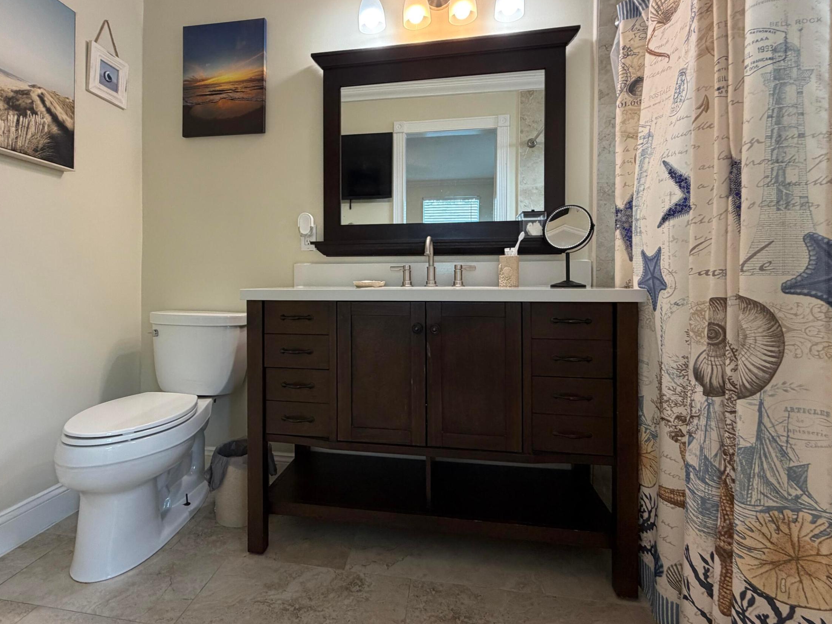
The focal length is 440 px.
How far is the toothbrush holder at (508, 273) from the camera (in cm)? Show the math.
Endpoints: (508, 255), (508, 287)
Physical span ~ 11.6 cm
Apparent span = 287 - 255 = 32 px
Depth = focal length * physical span / apparent span = 440 * 11.6 / 32 = 159.5 cm
